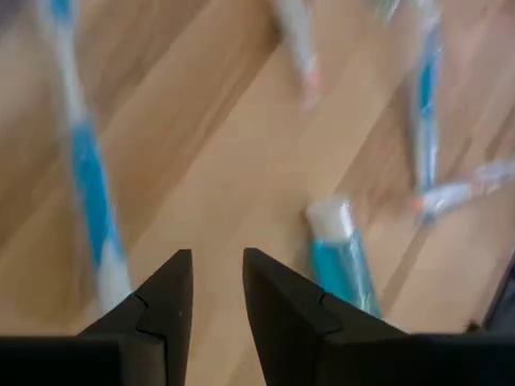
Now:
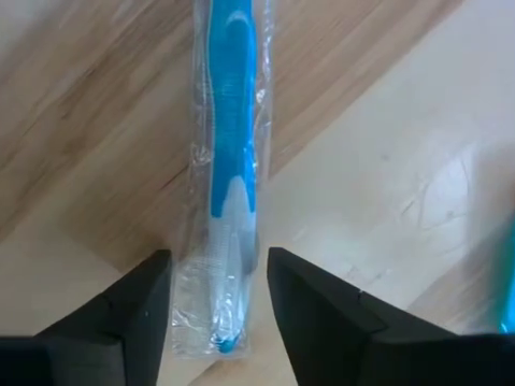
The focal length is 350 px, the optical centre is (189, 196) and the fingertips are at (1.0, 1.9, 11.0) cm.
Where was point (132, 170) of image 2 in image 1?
[41, 247]
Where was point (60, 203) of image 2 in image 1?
out of view
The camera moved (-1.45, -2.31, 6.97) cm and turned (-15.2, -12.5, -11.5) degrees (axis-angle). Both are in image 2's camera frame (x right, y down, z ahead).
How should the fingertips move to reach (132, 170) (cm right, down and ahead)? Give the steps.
Same point in image 1: (41, 247)
Lens distortion: small
Without the rotation = (41, 247) rotated by (15.2, 12.5, 11.5) degrees = (126, 132)
Shift in y = 132 - 170 = -38 px
Pixels from centre = 132 - 196 = -64 px
Depth = (focal length * move down - pixels from centre * move ahead) / shift = (350 * (-2.31) - (-64) * 6.97) / (-38) = (-808.5 - (-446.08)) / (-38) = -362.42 / (-38) = 9.5 cm
Right of the camera = (x - centre x) * depth / focal length = (132 - 189) * 9.5 / 350 = -1.5 cm
Down from the camera = (y - centre y) * depth / focal length = (170 - 196) * 9.5 / 350 = -0.7 cm
From the fingertips = (right, down, depth) - fingertips = (-1.5, -0.7, 9.5) - (1.0, 1.9, 11.0) = (-2.5, -2.6, -1.5) cm
Between the fingers? no
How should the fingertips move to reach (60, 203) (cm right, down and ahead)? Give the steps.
Same point in image 1: out of view, so can't triangulate
Estimated depth: about 9.0 cm
Right of the camera = (x - centre x) * depth / focal length = (60 - 189) * 9.0 / 350 = -3.3 cm
Down from the camera = (y - centre y) * depth / focal length = (203 - 196) * 9.0 / 350 = 0.2 cm
From the fingertips = (right, down, depth) - fingertips = (-3.3, 0.2, 9.0) - (1.0, 1.9, 11.0) = (-4.3, -1.7, -2.0) cm
Between the fingers? no
